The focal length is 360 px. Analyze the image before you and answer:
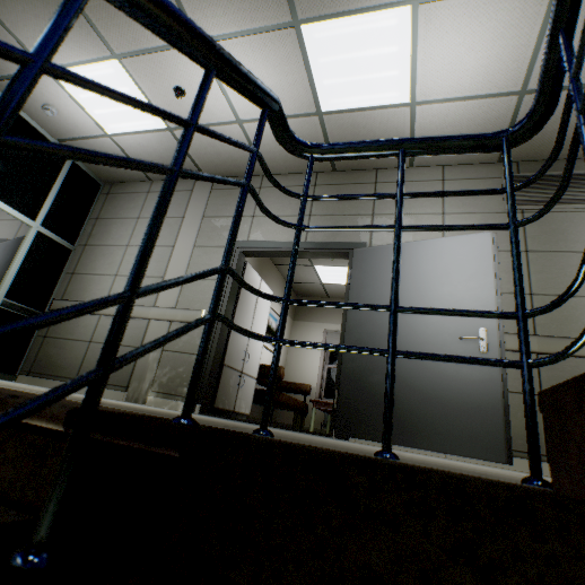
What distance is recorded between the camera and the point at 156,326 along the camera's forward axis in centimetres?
467

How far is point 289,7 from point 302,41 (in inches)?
12.1

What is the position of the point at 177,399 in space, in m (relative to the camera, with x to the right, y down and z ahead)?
(-1.32, 1.22, 4.25)

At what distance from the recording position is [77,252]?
5.62m

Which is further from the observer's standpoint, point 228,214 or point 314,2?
point 228,214

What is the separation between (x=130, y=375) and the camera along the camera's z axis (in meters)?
4.53

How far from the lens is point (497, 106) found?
3527mm

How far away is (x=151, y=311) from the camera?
4754 millimetres

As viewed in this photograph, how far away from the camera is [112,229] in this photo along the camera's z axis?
5606mm

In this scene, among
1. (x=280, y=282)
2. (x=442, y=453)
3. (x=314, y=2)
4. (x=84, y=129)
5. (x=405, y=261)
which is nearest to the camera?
(x=314, y=2)

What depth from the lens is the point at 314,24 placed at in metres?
3.06

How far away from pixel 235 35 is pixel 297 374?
735 cm

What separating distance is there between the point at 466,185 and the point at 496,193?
3.68m

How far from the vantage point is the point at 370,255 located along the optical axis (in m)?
4.07

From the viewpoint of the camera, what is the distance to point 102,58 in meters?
3.75

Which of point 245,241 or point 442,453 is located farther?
point 245,241

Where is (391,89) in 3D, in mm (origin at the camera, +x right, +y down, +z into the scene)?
(1003, -2057, 3539)

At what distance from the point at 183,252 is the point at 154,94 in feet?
6.49

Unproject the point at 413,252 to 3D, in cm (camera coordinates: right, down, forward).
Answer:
(129, -43, 380)

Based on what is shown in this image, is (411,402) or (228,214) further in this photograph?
(228,214)

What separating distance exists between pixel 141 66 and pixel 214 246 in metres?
2.22

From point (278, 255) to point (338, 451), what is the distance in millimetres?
4090

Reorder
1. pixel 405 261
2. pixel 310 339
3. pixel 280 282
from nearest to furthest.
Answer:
pixel 405 261
pixel 280 282
pixel 310 339
